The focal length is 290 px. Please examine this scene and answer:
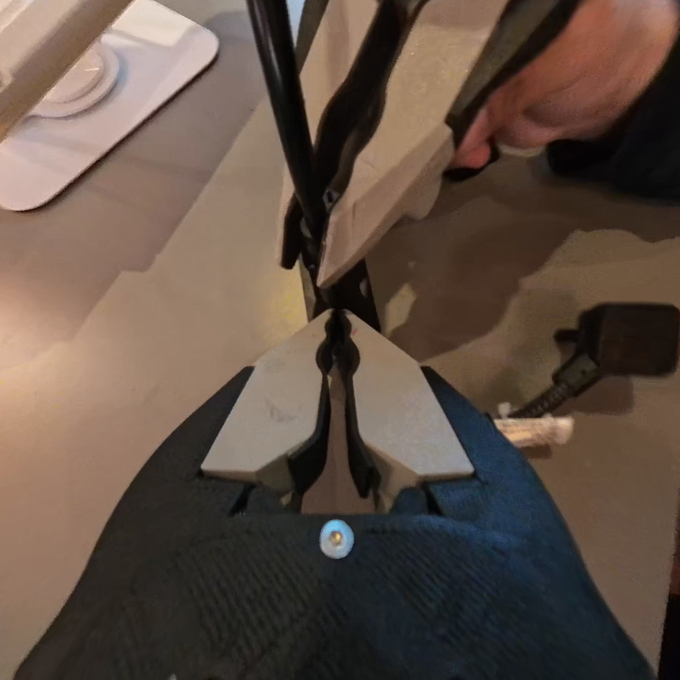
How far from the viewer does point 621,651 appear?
0.041m

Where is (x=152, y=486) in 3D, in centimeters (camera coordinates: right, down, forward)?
(-4.0, 3.1, 6.1)

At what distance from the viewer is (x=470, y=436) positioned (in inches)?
2.86

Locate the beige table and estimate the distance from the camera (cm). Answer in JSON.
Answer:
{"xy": [147, 349], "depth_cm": 18.3}

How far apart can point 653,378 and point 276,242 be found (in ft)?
0.789

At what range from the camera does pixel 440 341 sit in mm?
173

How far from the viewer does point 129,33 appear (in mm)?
263

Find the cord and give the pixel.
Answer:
(279, 92)

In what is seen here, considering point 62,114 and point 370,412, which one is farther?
point 62,114

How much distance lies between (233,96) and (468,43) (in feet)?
0.769

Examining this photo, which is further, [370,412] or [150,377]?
[150,377]

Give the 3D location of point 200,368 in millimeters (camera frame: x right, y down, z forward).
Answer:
(-87, 18, 177)

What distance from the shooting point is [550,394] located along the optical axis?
0.140 metres

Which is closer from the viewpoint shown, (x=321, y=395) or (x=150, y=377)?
(x=321, y=395)

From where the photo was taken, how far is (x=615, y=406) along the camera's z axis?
0.158 meters

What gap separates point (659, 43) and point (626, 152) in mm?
52

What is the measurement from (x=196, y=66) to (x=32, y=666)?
1.177ft

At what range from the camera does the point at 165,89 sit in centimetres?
24.1

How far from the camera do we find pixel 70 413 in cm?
17.4
